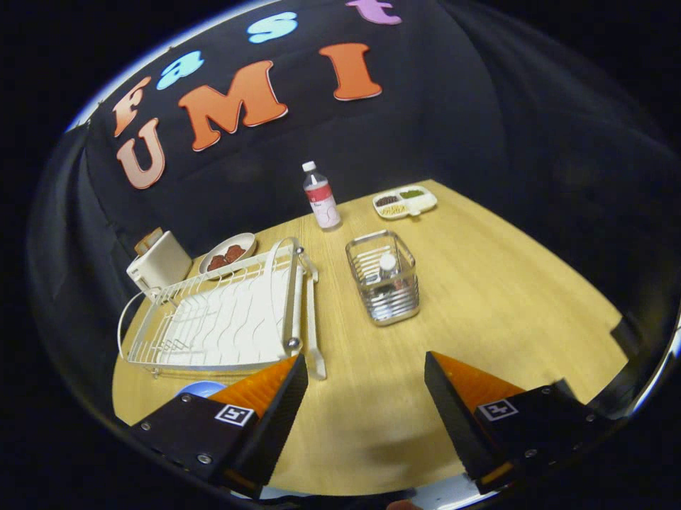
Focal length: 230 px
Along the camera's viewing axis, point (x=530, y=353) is 17.4 centimeters out.
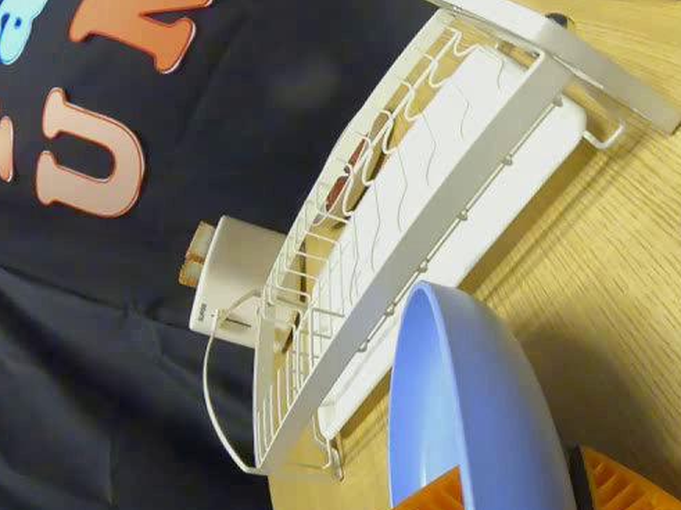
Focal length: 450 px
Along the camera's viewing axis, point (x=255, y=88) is 77.2 centimeters out.
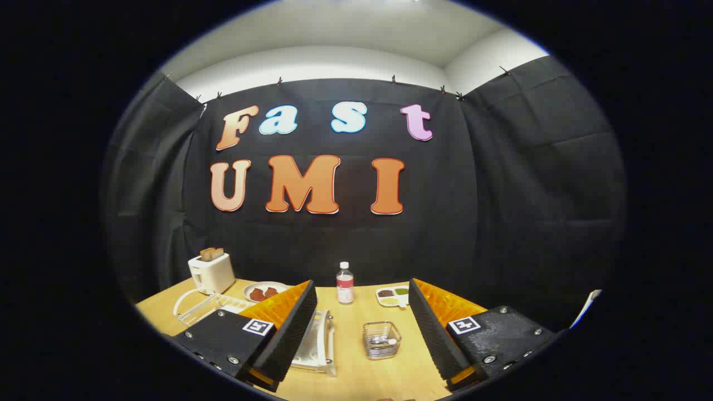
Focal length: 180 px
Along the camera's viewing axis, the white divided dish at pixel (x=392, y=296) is 60.1 centimeters out.
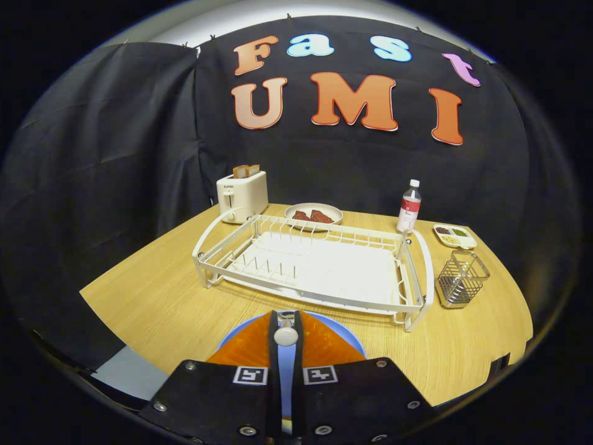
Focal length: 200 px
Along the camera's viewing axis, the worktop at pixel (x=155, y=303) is 29.3 centimeters out.
